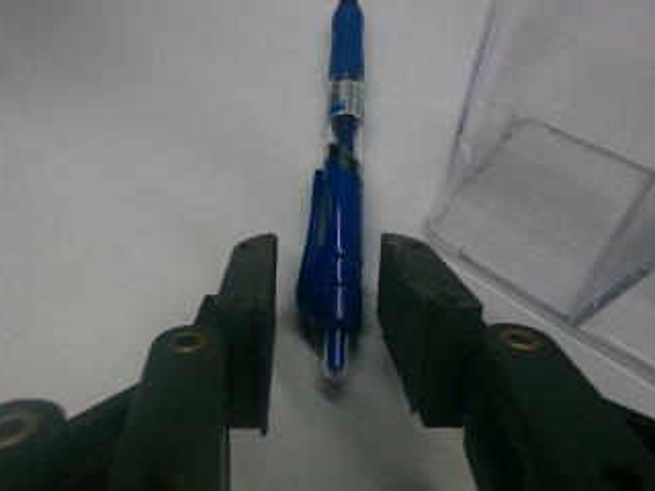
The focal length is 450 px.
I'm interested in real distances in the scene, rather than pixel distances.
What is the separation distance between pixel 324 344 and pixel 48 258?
0.277 feet

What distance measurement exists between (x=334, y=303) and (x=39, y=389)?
7.7cm

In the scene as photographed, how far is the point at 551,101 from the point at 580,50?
0.029 m

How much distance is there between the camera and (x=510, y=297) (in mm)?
114

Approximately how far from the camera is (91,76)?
0.162m

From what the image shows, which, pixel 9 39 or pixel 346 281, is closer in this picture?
pixel 346 281

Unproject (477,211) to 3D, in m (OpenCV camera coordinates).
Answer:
(0.041, -0.009, 0.128)

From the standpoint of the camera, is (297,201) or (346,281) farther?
(297,201)

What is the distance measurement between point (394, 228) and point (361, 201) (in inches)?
0.54

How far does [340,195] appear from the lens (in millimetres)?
112

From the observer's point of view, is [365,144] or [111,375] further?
[365,144]

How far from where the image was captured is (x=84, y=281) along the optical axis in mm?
118

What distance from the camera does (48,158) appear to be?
14.1cm

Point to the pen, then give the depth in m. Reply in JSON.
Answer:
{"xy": [336, 242], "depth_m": 0.097}

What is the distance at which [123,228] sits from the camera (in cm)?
12.7

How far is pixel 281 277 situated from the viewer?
11.8 cm

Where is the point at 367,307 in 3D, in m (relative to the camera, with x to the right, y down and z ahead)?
(0.009, 0.014, 0.101)

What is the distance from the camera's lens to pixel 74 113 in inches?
5.98
